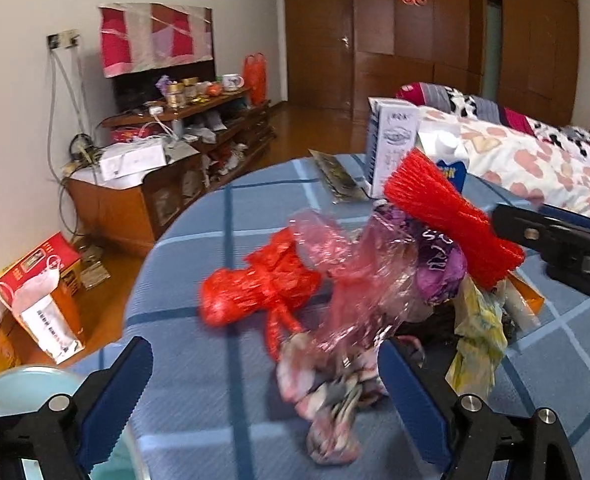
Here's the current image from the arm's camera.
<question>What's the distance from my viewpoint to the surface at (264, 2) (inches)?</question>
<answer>It's about 106.8 in away.</answer>
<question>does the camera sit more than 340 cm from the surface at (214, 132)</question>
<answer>Nope</answer>
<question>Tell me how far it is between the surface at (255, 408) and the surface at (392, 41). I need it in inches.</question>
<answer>About 133.9 in.</answer>
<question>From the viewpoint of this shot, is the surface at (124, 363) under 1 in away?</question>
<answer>Nope</answer>
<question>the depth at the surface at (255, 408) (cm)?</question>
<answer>Roughly 16.7 cm from the viewpoint.</answer>
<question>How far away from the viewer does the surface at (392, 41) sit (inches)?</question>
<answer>That's 101.5 in.</answer>
